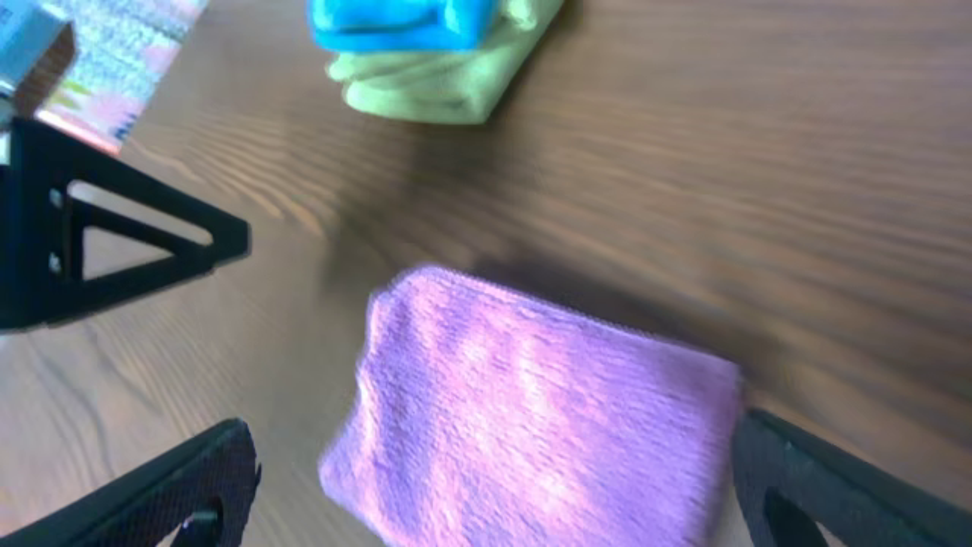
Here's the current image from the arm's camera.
| the cloth at pixel (538,432) distance from lens (inches) | 7.2 |
| the cloth at pixel (538,432) lateral side | right |
